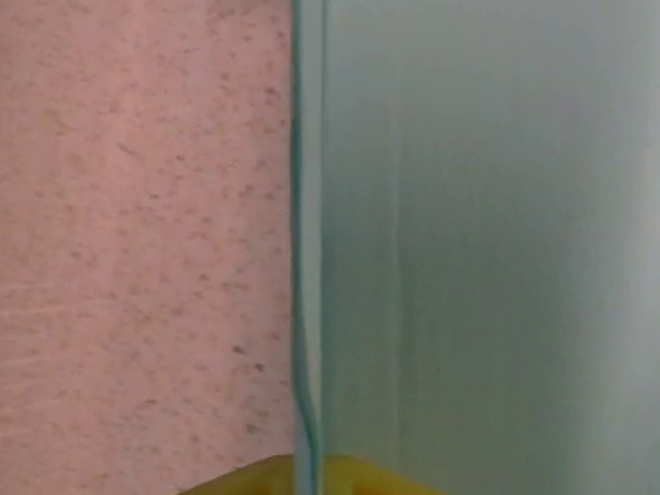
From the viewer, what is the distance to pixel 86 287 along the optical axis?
31.4cm

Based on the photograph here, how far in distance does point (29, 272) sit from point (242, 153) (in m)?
0.17

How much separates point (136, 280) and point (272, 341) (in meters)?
0.08

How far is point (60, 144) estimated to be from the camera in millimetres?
325

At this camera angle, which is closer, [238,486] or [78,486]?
[238,486]

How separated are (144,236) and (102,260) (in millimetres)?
35

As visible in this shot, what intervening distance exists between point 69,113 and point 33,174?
4.7 centimetres

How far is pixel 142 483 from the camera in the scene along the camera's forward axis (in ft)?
0.95

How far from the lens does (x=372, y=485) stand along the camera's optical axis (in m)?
0.08

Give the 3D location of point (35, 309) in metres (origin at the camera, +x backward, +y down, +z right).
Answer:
(-0.350, 0.031, -0.149)

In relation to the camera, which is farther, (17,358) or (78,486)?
(17,358)

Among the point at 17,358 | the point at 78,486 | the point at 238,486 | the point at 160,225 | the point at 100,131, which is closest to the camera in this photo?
the point at 238,486

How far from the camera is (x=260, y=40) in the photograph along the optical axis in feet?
0.75

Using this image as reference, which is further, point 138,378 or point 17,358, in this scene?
point 17,358

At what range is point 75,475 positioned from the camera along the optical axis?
330 mm

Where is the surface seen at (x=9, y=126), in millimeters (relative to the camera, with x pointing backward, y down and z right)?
(-364, -64, -169)

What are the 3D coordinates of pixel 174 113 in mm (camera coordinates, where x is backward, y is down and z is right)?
(-262, -50, -58)

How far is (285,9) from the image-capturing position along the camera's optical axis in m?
0.22

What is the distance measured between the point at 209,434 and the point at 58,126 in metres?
0.17

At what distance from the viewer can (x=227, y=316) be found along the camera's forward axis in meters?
0.25

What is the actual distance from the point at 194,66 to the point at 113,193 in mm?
74

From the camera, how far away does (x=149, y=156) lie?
0.901 feet

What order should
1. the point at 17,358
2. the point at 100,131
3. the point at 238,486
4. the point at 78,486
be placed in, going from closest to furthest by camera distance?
the point at 238,486 → the point at 100,131 → the point at 78,486 → the point at 17,358
